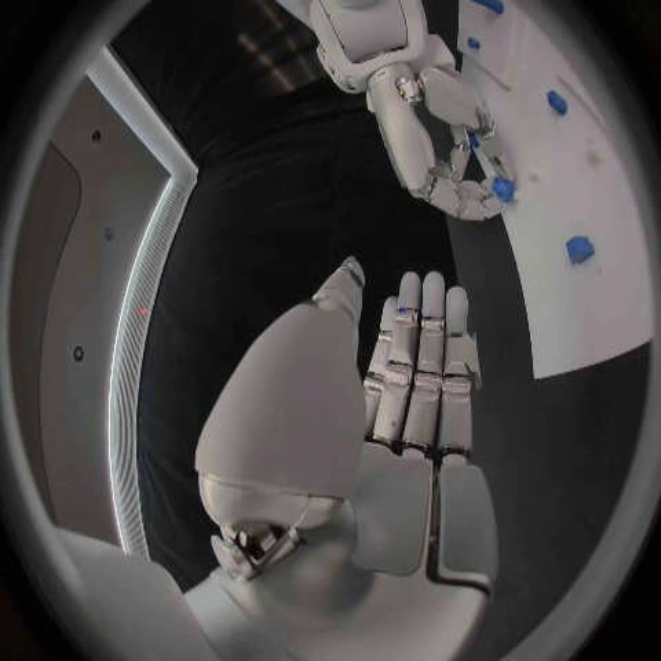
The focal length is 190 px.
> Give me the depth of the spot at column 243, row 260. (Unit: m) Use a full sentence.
The depth of the spot at column 243, row 260 is 0.802 m.
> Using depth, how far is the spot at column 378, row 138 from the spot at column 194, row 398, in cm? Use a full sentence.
The distance from the spot at column 378, row 138 to the spot at column 194, row 398 is 141.3 cm.
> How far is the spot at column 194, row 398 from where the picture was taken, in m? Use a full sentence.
In this image, the depth of the spot at column 194, row 398 is roughly 0.698 m.
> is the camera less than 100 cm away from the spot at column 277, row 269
yes
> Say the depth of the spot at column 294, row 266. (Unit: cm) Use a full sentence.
The spot at column 294, row 266 lies at roughly 73.0 cm from the camera.
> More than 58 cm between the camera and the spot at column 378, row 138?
yes
